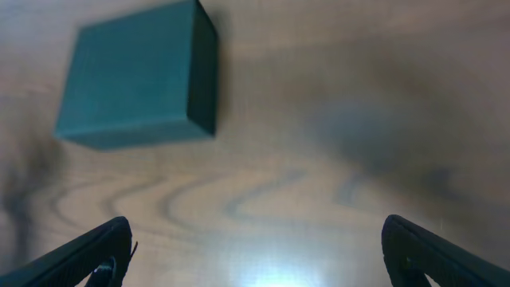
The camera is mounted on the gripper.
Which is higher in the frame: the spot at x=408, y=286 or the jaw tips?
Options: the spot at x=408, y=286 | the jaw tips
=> the jaw tips
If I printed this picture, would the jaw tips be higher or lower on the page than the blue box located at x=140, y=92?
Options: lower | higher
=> lower
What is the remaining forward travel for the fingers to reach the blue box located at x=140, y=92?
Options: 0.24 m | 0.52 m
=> 0.24 m
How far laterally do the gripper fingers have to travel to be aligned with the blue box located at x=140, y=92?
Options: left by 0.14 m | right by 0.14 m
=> left by 0.14 m
